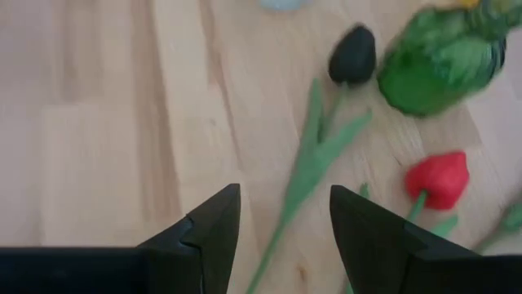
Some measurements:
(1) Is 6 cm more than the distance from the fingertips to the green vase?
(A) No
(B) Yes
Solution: A
